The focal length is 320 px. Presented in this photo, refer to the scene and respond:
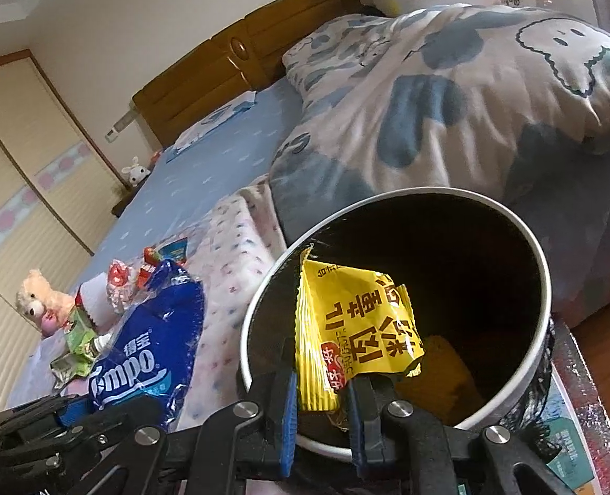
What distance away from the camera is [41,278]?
0.639m

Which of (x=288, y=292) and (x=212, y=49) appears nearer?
(x=288, y=292)

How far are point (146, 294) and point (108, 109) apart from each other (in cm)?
273.5

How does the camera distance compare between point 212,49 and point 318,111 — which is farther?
point 212,49

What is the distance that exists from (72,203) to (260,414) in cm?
251.8

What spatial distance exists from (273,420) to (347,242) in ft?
0.694

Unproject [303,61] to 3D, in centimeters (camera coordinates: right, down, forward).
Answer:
(-1.9, -101.8, 156.5)

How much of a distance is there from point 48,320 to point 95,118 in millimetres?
2275

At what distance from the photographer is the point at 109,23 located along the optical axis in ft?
5.618

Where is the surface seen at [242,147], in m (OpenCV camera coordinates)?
(-0.223, -0.356, 1.105)

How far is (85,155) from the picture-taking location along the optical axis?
216.7 centimetres

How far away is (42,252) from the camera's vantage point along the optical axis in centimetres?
154.3

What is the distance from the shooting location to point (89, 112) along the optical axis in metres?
2.105

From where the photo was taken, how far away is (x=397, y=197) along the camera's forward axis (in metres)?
0.251

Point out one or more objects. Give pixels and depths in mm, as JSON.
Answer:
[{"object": "teddy bear", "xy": [40, 303], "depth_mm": 613}, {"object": "yellow snack wrapper", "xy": [353, 324], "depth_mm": 103}, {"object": "blue wrapper", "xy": [143, 361], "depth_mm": 145}]

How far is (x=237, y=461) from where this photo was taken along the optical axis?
60 millimetres

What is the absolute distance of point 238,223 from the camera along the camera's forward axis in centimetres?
41.1

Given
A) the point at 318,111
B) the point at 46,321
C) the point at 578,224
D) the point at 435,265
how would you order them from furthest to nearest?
the point at 46,321
the point at 318,111
the point at 578,224
the point at 435,265
